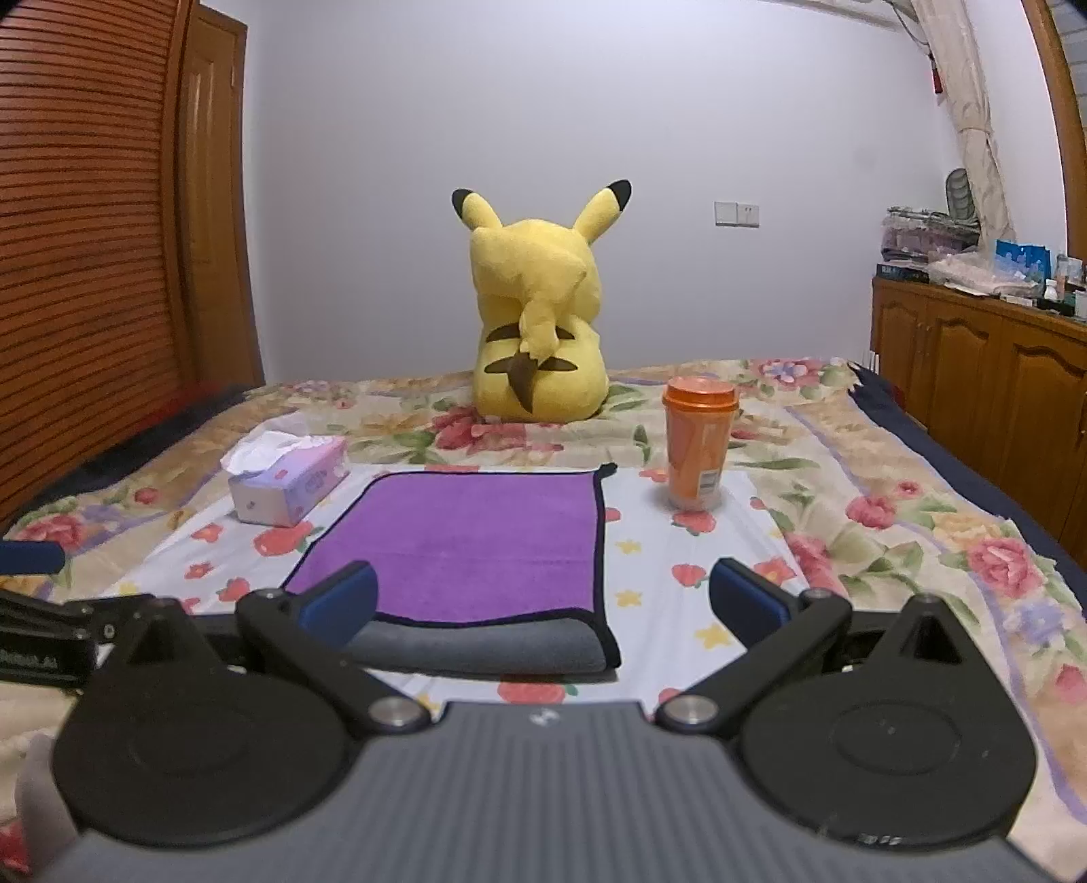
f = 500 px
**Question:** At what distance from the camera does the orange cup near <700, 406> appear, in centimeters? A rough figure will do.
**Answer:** Estimated at 49 cm.

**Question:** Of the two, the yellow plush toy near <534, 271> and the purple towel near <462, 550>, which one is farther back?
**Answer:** The yellow plush toy is the more distant one.

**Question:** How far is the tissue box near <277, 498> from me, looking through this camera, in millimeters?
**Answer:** I'd say 510 mm.

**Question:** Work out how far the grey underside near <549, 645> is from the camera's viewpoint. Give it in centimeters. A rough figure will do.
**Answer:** 32 cm.

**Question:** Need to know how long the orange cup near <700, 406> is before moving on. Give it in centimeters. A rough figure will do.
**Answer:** Maybe 14 cm.

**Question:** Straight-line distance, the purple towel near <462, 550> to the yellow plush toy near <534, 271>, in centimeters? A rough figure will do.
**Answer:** Approximately 48 cm.

